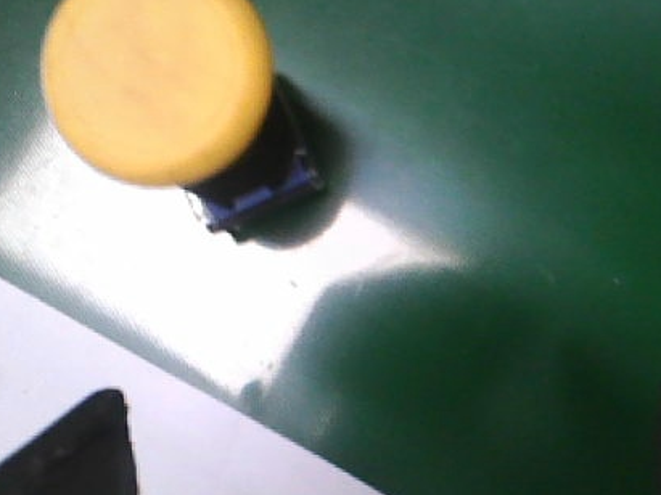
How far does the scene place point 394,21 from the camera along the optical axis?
0.658ft

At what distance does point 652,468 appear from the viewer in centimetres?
18.9

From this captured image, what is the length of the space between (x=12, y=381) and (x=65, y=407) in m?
0.020

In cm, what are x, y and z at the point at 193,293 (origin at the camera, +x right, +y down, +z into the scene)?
(-3.4, 1.1, 20.1)

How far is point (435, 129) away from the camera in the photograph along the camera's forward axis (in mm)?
198

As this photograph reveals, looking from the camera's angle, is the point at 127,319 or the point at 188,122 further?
the point at 127,319

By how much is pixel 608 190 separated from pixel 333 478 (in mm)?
134

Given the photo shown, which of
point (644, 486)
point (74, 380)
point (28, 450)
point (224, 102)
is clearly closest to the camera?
point (28, 450)

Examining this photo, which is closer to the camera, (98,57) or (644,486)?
(98,57)

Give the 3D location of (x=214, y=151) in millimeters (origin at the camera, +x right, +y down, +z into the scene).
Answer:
(-17, -14, 121)

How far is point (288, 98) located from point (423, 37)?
38 mm

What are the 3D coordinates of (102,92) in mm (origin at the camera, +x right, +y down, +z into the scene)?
(-34, -23, 122)

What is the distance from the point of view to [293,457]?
0.879 feet

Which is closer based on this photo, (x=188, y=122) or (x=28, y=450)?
(x=28, y=450)

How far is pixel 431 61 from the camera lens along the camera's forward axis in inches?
7.84

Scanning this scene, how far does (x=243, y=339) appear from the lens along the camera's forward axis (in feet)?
0.656

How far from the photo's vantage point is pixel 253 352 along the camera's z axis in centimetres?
19.9

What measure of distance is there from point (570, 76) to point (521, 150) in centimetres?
2.3

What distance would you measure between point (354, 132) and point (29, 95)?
0.271 feet

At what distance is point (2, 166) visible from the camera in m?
0.207

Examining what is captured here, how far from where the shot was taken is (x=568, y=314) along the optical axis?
0.193 metres

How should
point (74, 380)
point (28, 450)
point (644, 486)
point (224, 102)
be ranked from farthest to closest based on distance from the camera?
point (74, 380)
point (644, 486)
point (224, 102)
point (28, 450)

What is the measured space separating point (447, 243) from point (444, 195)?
0.012m
